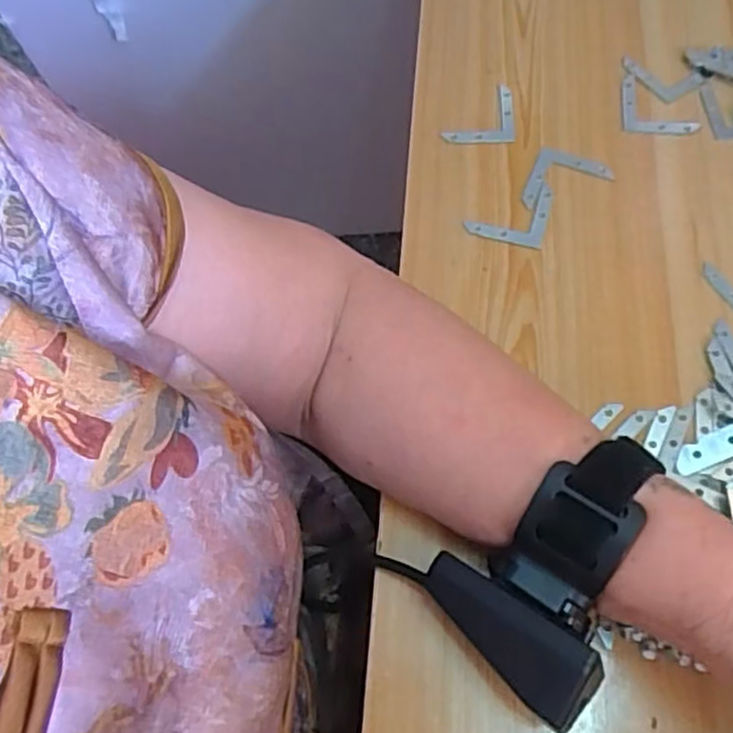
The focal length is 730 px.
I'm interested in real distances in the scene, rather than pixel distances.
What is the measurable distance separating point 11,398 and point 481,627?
188 mm

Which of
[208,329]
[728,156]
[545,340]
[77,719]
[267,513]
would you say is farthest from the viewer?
[728,156]

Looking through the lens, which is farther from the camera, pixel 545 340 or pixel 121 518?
pixel 545 340

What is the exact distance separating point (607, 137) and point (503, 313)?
13.2cm

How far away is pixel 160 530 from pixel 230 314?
9.2 centimetres

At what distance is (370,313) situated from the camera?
0.991 ft

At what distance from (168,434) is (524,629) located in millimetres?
152

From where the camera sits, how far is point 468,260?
0.387m

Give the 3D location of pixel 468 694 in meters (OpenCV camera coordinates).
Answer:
(0.042, 0.133, 0.302)

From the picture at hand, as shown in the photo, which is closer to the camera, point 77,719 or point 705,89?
point 77,719

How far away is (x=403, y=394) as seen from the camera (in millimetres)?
288

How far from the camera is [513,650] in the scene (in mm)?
270

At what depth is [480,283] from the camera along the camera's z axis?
38.2 cm

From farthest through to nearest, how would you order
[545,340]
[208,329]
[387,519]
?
[545,340] > [387,519] > [208,329]

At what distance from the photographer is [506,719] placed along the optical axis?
0.298 m

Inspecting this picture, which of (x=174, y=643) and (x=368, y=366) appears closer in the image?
(x=174, y=643)

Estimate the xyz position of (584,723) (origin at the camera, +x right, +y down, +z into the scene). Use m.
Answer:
(0.086, 0.140, 0.292)

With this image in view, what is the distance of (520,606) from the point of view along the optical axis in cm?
27.1

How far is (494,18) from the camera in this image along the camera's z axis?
46.9 centimetres

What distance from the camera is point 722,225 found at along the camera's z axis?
1.268 feet

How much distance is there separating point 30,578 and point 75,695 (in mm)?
31

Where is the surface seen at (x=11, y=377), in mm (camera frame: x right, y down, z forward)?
(-83, 3, 171)

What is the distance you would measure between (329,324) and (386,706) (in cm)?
15.8
